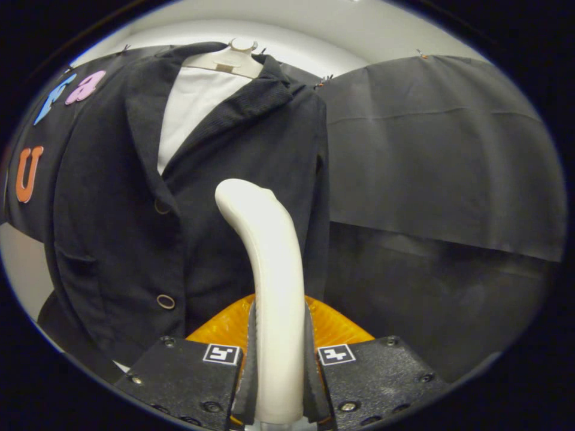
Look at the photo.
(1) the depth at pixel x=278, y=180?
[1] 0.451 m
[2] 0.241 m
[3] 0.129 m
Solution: 2
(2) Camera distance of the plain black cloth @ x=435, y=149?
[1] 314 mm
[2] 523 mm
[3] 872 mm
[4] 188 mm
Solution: 1
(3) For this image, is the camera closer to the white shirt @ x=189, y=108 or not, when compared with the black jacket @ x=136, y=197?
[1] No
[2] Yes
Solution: 1
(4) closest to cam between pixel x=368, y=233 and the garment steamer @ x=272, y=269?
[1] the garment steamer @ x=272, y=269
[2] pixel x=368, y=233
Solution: 1
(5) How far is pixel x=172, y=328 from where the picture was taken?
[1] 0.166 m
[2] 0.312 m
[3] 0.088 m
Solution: 1
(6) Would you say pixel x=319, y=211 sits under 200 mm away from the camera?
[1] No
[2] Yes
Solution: 1
